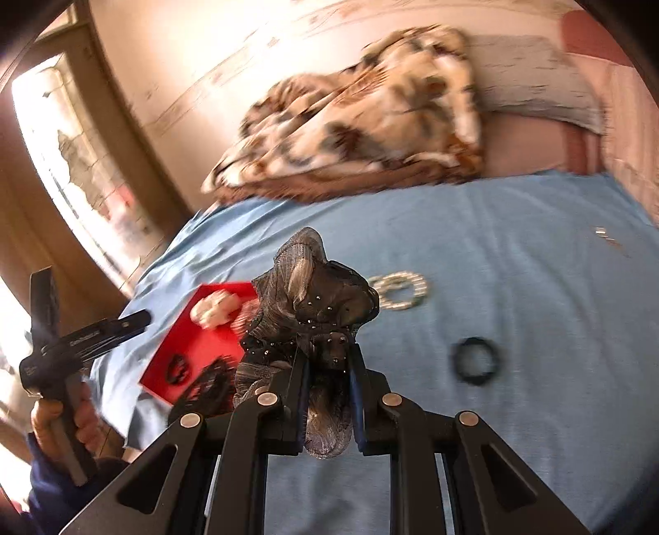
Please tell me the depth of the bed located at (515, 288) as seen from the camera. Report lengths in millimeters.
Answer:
The camera is 260 mm from the bed located at (515, 288).
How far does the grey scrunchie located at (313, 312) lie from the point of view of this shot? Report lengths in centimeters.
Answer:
Depth: 11.1 cm.
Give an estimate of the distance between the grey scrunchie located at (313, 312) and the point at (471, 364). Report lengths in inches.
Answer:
My estimate is 8.1 in.
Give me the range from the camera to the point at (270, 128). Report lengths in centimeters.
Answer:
I'd say 60.8 cm.
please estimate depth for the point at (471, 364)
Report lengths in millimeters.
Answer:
About 223 mm.
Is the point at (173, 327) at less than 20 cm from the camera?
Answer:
no
